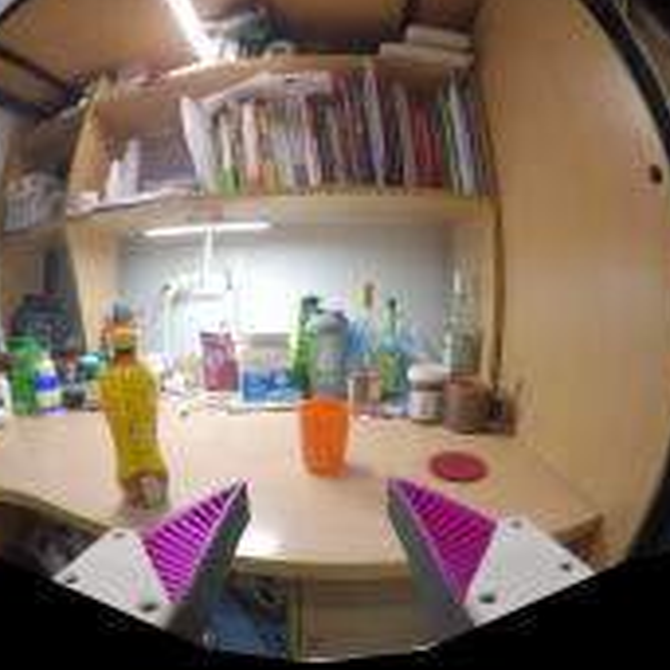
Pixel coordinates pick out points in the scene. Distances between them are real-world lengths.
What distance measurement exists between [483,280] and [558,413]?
1.158 feet

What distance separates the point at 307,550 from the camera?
0.962 ft

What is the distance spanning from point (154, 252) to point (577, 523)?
1.249 metres

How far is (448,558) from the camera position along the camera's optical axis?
0.082m

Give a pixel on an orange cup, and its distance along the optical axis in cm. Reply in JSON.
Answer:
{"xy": [323, 432], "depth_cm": 45.0}

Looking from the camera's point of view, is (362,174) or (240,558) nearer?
(240,558)

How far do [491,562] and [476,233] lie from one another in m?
0.772

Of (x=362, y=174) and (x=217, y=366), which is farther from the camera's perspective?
(x=217, y=366)

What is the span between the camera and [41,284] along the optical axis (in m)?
0.859

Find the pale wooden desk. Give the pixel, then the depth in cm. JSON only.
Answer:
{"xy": [272, 515], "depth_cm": 35.2}

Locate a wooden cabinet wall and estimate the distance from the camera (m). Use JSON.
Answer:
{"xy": [585, 268], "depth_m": 0.374}

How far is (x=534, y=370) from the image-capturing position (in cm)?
52.6

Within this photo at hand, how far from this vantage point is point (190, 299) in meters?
1.015

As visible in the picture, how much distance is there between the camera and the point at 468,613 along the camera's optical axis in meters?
0.054

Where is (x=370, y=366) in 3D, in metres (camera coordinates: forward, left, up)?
(0.759, -0.079, -0.069)

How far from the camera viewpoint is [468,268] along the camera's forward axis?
2.584 ft

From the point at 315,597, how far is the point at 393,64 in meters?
1.010

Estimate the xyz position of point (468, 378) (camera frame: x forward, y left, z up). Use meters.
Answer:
(0.673, -0.279, -0.087)

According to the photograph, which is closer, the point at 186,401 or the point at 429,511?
the point at 429,511

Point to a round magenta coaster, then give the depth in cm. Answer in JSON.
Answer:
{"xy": [460, 468], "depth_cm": 46.2}

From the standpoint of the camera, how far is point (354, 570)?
27.5 cm
